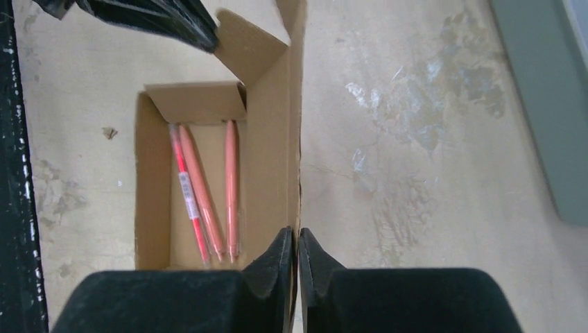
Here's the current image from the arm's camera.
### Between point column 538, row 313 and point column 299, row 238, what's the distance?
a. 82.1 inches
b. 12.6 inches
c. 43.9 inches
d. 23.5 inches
b

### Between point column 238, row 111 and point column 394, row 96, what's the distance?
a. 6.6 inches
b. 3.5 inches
a

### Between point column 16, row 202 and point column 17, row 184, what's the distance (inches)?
0.8 inches

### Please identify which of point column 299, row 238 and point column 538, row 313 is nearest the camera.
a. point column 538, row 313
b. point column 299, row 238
b

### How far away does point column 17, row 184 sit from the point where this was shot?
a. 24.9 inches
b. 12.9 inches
b

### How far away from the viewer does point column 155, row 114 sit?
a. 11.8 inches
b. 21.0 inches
a

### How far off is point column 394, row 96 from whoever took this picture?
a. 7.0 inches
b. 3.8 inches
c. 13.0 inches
c

